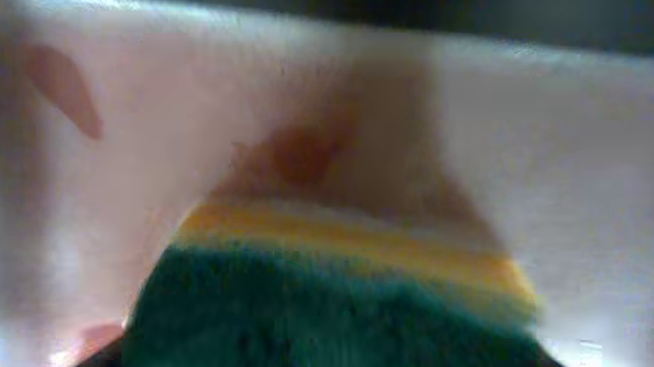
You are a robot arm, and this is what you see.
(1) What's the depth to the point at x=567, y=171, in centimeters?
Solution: 9.7 cm
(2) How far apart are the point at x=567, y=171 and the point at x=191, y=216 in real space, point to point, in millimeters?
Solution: 83 mm
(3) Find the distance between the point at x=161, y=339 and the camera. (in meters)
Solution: 0.071 m
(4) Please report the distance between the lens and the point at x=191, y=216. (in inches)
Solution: 3.9 in
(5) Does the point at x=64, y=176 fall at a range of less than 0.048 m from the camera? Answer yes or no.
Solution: No
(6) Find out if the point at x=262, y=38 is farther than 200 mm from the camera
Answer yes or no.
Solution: No
